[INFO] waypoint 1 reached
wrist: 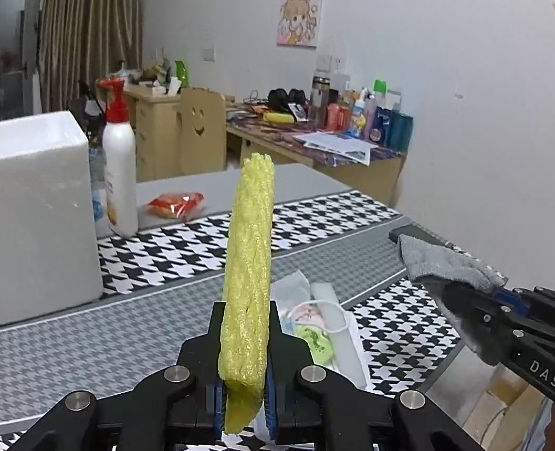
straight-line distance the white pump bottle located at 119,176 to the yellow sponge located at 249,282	32.1 cm.
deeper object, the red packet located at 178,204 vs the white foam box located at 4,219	The red packet.
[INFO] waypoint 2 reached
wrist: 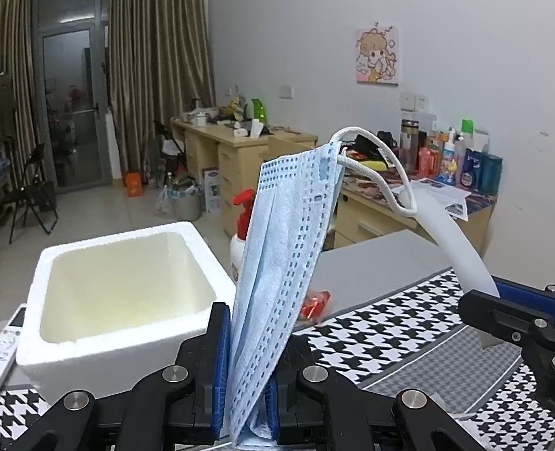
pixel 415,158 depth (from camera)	122.9 cm.
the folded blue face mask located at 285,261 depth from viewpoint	8.9 cm.
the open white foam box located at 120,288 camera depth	32.3 cm.
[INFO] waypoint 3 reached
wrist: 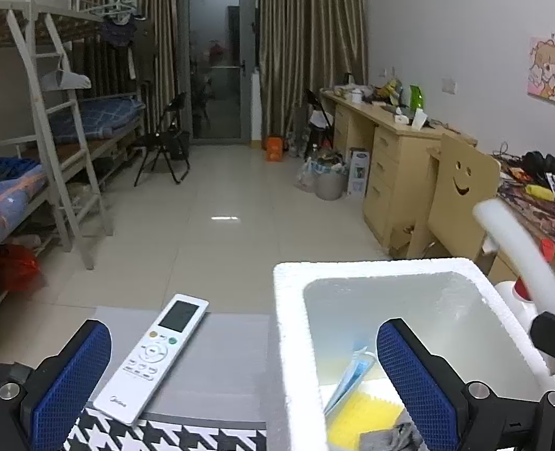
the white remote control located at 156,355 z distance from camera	30.7 cm.
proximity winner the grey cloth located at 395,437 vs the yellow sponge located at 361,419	The grey cloth.
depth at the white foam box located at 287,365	15.4 cm.
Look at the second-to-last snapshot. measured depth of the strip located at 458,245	15.6 cm.
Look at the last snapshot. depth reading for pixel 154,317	37.7 cm.
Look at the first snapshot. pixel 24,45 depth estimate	230.7 cm.
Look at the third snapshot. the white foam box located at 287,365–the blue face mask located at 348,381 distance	12.7 cm.
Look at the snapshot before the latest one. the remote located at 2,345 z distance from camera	30.1 cm.
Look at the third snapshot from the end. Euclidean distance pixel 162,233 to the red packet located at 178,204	5.6 cm.
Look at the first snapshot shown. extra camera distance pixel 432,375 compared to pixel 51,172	6.3 cm.
